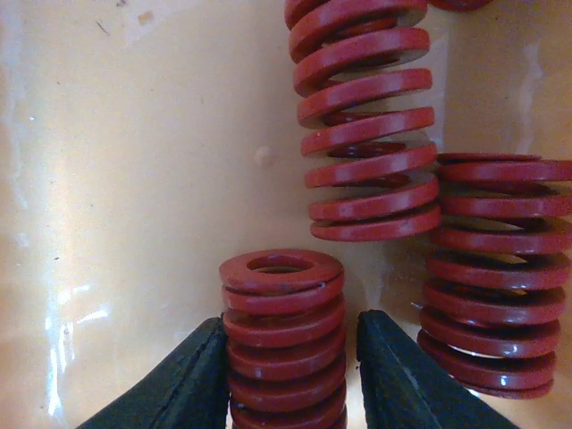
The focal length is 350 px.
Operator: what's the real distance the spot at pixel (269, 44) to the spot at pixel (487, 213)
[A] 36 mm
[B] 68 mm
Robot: B
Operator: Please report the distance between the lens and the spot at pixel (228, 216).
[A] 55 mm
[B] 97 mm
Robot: B
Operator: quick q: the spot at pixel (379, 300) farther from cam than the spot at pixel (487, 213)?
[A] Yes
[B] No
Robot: A
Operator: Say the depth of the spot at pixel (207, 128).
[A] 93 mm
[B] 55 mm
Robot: A
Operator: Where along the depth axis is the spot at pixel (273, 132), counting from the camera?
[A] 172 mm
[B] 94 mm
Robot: B
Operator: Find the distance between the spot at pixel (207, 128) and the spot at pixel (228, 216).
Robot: 25 mm
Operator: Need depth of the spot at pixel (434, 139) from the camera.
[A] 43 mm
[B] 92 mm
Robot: B
